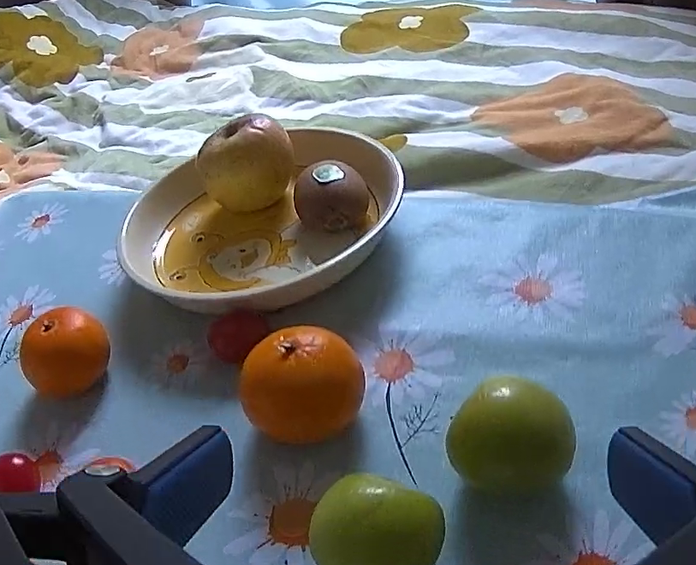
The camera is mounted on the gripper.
**Question:** Which one is less deep in the scene, the spot at (111,122) or the spot at (88,43)?
**Answer:** The spot at (111,122), it seems.

**Question:** How far is the spot at (113,108) from where the picture was taken, in inches?
**Answer:** It's about 46.9 inches away.

**Question:** From where this photo was taken, how far away is the spot at (661,222), in inches?
**Answer:** Roughly 15.6 inches.

**Question:** I'm wondering how far the spot at (111,122) is from the spot at (88,43). Answer in inches.
**Answer:** Approximately 17.6 inches.

